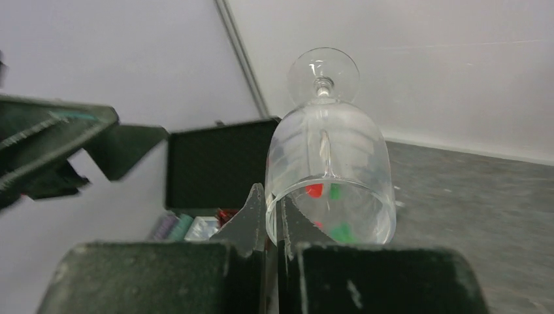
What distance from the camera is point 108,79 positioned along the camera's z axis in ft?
2.059

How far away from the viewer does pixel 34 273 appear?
59.8 centimetres

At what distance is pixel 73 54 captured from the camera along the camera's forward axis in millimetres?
569

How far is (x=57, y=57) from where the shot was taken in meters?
0.551

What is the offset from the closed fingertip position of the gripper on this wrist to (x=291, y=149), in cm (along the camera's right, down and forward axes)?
(0.9, -2.1, -1.0)

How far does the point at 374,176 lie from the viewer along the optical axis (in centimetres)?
13.2

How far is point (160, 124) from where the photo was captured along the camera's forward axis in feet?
2.442

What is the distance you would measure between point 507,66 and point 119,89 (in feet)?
2.621

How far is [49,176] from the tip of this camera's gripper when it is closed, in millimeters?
181

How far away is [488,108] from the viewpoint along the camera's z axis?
0.575 metres

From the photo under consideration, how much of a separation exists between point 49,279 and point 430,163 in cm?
89.5

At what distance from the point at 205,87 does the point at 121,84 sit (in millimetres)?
234

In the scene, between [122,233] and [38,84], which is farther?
[122,233]

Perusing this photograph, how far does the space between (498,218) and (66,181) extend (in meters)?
0.639

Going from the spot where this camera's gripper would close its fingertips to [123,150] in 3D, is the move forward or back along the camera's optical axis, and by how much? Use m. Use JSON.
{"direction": "forward", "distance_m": 0.135}

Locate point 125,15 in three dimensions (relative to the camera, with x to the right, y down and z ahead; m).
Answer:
(-0.335, -0.319, 0.626)

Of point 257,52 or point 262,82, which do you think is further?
point 262,82

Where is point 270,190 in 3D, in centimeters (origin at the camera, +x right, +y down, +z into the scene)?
(-0.3, 1.5, 12.9)

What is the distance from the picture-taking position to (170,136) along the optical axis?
0.747 metres

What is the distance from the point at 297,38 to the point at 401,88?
296 millimetres

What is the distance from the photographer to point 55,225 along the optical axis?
609 millimetres

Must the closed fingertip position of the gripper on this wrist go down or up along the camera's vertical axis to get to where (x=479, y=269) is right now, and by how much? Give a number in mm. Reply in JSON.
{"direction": "down", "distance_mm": 163}

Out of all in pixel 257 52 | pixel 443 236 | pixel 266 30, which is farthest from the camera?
pixel 257 52

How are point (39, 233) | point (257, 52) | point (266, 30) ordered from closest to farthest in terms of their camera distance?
point (39, 233), point (266, 30), point (257, 52)

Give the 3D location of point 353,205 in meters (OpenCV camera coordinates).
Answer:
(0.039, 0.023, 0.139)

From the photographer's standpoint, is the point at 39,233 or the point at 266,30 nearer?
the point at 39,233
